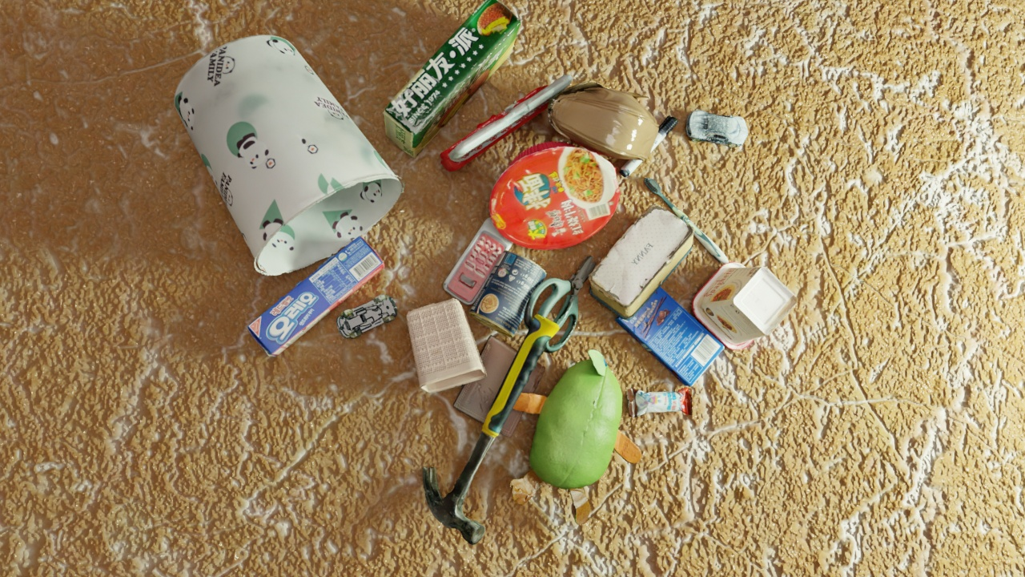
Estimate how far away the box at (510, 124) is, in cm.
107.6
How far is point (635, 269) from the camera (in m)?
1.093
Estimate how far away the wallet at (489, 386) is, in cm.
110.1
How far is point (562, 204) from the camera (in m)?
1.052
